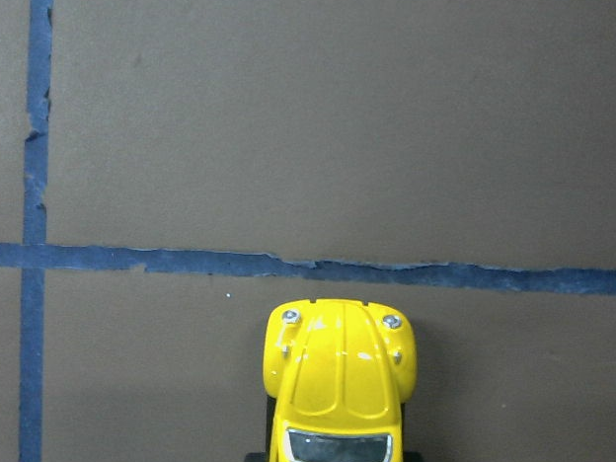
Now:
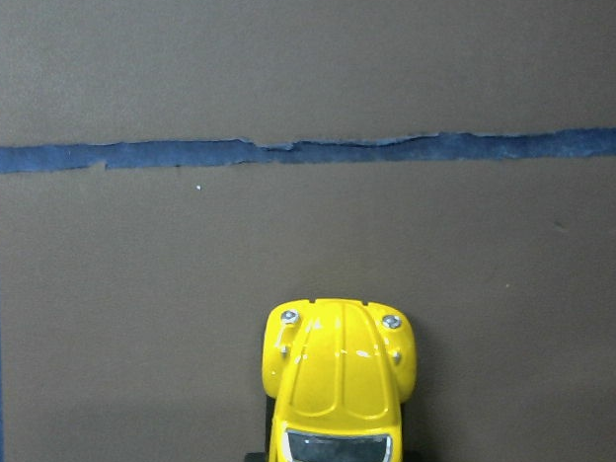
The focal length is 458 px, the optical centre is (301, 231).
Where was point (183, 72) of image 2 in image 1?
[220, 190]
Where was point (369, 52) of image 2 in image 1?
[390, 185]
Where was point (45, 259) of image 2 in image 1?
[86, 348]
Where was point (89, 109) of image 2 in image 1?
[133, 216]
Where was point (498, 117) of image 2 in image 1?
[503, 253]
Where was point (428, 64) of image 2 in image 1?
[443, 200]
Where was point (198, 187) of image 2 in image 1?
[228, 294]
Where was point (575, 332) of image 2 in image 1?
[560, 450]
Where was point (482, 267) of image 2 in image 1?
[480, 386]
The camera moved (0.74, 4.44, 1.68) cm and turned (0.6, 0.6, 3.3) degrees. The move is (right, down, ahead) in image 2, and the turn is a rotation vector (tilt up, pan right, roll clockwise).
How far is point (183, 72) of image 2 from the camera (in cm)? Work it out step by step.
In image 1: (220, 190)
Lens distortion: small
Without the rotation = (220, 190) rotated by (-0.6, -0.6, -3.3) degrees = (213, 200)
Disparity in y = 200 - 72 = 128 px
Pixels from centre = 200 - 231 = -31 px
Depth = (focal length * move down - pixels from centre * move ahead) / disparity = (458 * 4.44 - (-31) * 1.68) / 128 = (2033.52 - (-52.08)) / 128 = 2085.6 / 128 = 16.3 cm
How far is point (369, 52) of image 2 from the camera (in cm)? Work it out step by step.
In image 1: (390, 185)
Lens distortion: small
Without the rotation = (390, 185) rotated by (-0.6, -0.6, -3.3) degrees = (382, 185)
Disparity in y = 185 - 52 = 133 px
Pixels from centre = 185 - 231 = -46 px
Depth = (focal length * move down - pixels from centre * move ahead) / disparity = (458 * 4.44 - (-46) * 1.68) / 133 = (2033.52 - (-77.28)) / 133 = 2110.8 / 133 = 15.9 cm
